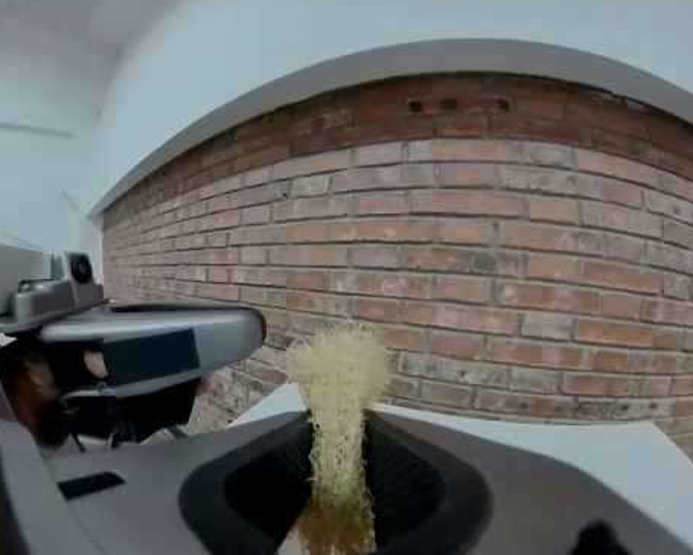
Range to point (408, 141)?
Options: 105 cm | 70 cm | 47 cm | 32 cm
47 cm
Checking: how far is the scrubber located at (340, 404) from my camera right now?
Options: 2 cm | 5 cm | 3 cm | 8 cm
8 cm
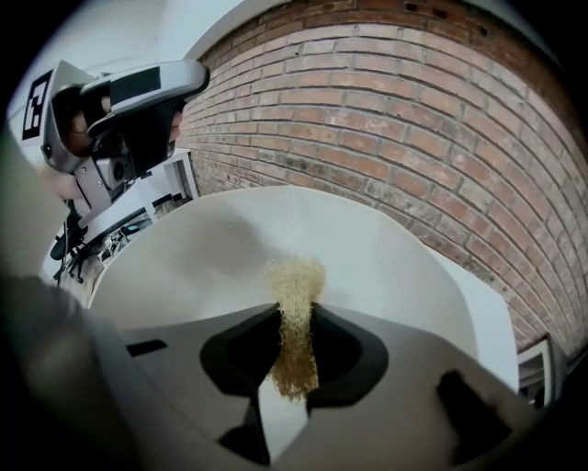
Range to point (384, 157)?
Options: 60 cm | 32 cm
32 cm
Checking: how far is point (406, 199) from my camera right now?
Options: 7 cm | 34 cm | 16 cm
34 cm
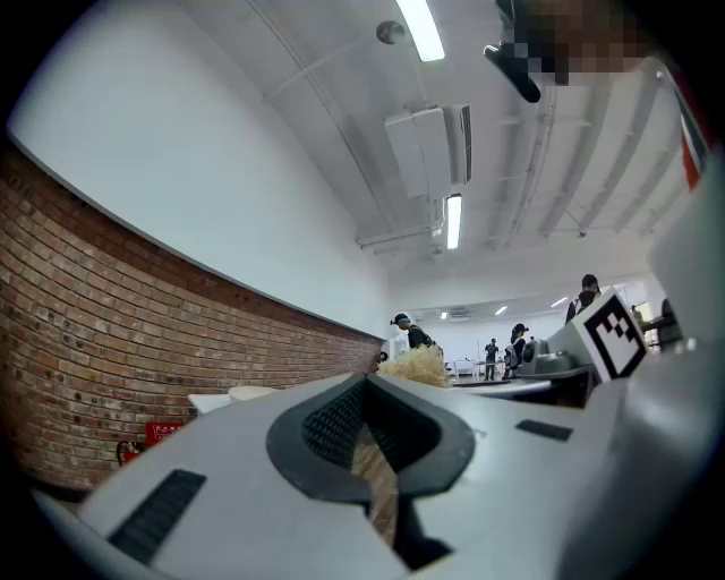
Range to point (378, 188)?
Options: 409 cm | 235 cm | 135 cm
235 cm
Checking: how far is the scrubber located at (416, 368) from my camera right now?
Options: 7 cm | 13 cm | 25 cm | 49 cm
13 cm
